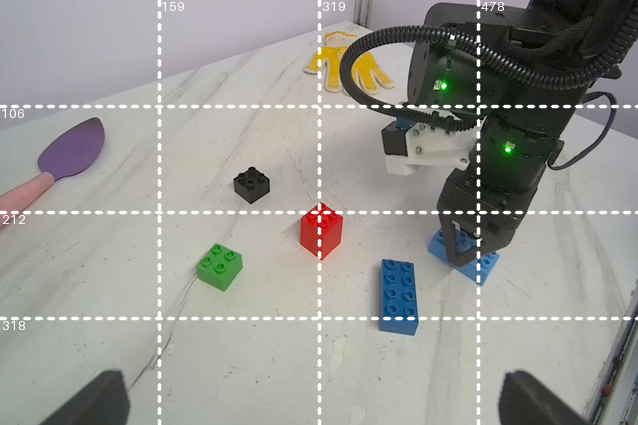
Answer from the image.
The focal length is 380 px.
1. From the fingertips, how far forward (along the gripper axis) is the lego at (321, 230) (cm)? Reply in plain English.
The lego at (321, 230) is 26.1cm ahead.
